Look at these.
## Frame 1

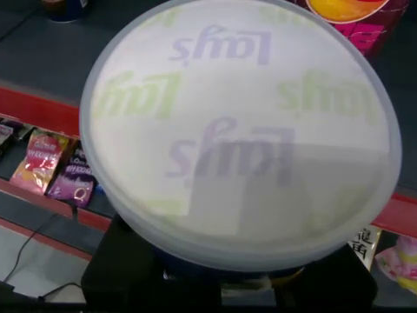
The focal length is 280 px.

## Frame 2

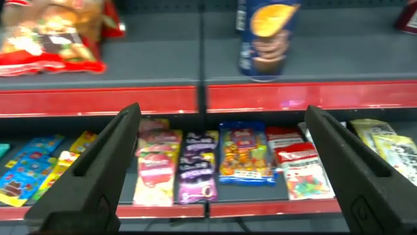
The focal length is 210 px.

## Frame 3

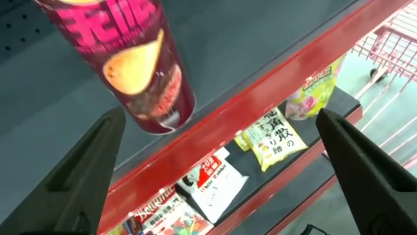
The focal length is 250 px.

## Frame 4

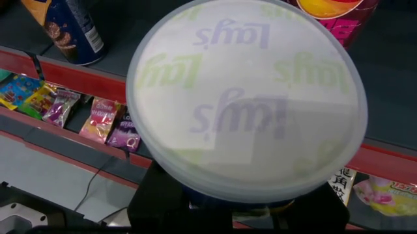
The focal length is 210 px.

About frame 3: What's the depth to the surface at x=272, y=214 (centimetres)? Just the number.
93.4
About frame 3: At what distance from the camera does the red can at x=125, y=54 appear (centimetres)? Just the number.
15.6
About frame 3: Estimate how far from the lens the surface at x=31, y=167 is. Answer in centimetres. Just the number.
25.0
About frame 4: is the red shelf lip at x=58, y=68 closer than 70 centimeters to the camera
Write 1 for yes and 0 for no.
1
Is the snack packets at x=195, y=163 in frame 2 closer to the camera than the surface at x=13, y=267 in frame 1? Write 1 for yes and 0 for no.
1
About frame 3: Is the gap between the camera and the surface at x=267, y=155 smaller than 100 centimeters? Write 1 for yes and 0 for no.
1
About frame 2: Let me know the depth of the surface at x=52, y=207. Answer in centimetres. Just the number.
6.5
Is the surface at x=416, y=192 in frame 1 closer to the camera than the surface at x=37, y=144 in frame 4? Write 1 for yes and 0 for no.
1
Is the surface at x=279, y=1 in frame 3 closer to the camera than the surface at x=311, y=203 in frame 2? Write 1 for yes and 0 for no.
1
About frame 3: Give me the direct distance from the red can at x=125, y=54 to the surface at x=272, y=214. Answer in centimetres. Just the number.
92.6
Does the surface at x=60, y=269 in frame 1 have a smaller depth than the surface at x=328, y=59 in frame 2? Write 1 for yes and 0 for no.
0
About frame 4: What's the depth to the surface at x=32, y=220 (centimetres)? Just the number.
33.6
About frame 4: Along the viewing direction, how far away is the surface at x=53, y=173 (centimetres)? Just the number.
121.5
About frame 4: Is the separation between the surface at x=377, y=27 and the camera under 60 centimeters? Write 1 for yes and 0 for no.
1
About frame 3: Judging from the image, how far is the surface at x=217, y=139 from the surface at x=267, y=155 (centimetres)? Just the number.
39.8
